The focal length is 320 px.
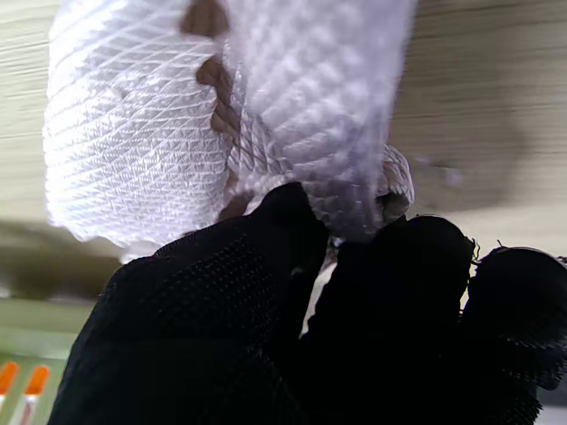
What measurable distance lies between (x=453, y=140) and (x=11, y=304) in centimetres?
26.9

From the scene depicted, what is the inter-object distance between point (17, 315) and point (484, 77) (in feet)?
0.876

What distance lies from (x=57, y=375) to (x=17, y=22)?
0.199 meters

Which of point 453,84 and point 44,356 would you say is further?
point 44,356

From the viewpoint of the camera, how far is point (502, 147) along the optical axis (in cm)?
9.1

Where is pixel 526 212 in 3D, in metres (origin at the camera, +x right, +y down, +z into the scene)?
(0.094, 0.000, 0.120)

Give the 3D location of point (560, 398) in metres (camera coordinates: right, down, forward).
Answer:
(0.423, 0.283, 0.463)

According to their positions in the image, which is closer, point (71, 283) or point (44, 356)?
point (44, 356)

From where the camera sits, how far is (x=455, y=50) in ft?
0.222

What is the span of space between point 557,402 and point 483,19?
641 millimetres

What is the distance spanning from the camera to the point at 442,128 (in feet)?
0.285

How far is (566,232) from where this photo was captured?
132mm

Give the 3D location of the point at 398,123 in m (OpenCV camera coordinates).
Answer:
(0.032, -0.024, 0.087)

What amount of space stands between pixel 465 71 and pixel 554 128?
0.034 metres

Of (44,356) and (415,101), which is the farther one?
(44,356)

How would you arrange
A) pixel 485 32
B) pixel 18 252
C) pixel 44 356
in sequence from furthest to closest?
pixel 18 252 > pixel 44 356 > pixel 485 32

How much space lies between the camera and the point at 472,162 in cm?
9.8

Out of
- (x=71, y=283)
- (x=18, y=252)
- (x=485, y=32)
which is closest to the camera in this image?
(x=485, y=32)

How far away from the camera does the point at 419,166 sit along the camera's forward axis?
102 mm

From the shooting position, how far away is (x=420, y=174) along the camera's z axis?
0.346ft

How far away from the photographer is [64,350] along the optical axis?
19.3 cm

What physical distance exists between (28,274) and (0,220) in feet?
0.454

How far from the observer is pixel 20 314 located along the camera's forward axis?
20.7cm
